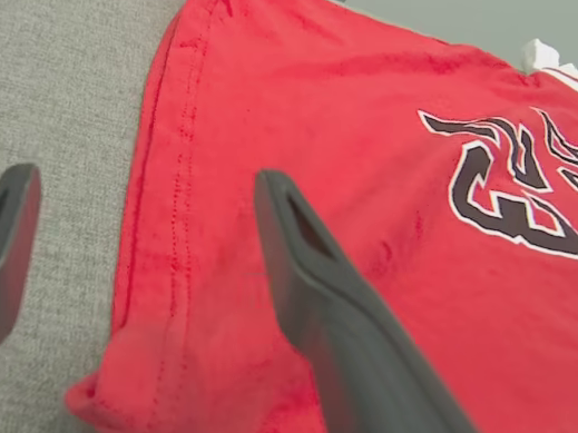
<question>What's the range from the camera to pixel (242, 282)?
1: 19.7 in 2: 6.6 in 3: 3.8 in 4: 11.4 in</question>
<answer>2</answer>
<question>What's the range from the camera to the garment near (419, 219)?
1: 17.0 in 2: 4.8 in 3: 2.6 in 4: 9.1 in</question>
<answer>4</answer>
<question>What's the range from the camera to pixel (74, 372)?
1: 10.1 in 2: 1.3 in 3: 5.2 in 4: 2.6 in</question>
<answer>3</answer>
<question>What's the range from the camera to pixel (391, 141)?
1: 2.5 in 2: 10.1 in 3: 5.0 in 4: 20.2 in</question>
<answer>2</answer>
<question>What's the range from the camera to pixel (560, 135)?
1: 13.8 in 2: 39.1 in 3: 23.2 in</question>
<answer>1</answer>
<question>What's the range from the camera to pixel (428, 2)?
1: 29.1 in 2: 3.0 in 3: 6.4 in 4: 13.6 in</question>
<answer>1</answer>
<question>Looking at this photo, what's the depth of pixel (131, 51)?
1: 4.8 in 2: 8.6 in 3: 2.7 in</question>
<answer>2</answer>
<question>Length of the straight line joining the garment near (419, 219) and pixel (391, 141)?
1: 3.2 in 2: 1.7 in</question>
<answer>2</answer>
